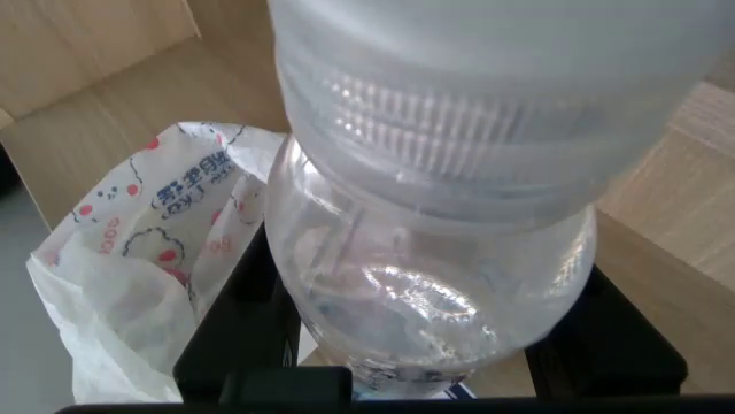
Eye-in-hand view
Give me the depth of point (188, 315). 36.0 centimetres, roughly.
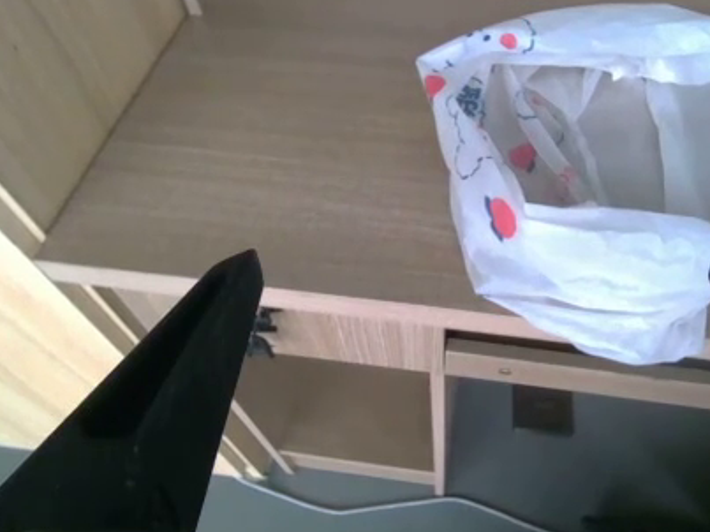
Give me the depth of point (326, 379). 101.2 centimetres, roughly.
